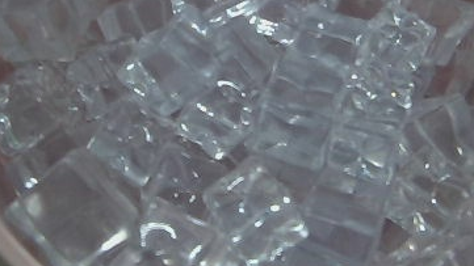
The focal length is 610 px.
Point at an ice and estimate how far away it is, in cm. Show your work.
Position in the image: (75, 214)
Edge pixels: (43, 178), (110, 252)
Size in pixels = sqrt((110 - 43)^2 + (252 - 178)^2) = 100 px
Physical size: about 2.5 cm
Depth = focal length * physical size / size in pixels = 610 * 2.5 / 100 = 15.2 cm
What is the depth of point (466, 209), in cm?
17.1
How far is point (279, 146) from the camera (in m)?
0.176
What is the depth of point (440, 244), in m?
0.162
